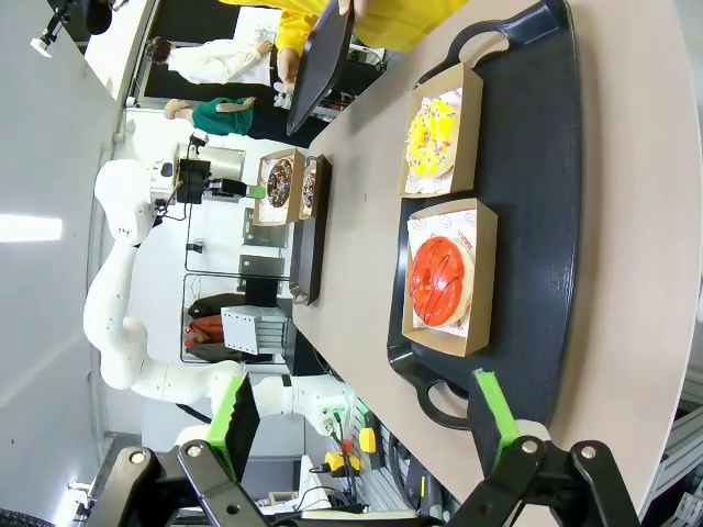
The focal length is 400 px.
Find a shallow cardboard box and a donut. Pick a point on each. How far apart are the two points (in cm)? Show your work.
Shallow cardboard box: pixel (453, 345), depth ~ 37.0 cm
Donut: pixel (443, 266), depth ~ 38.8 cm
Difference in the image plane ~ 7.6 cm
Depth difference = 38.8 - 37.0 = 1.8 cm
Distance = sqrt(difference in the image plane**2 + depth difference**2) = sqrt(7.6**2 + 1.8**2) = 7.8 cm
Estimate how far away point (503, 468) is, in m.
0.08
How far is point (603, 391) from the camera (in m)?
0.24
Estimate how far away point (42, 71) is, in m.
1.97
